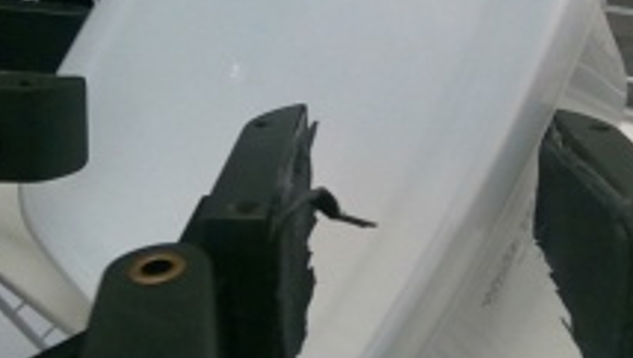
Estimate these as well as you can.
* **the container @ x=338, y=66 camera distance:** 14.3 cm
* **greater camera distance (pixel x=229, y=276, pixel x=510, y=107):** Pixel x=510, y=107
* **shallower of pixel x=320, y=1 and pixel x=593, y=300:** Pixel x=593, y=300
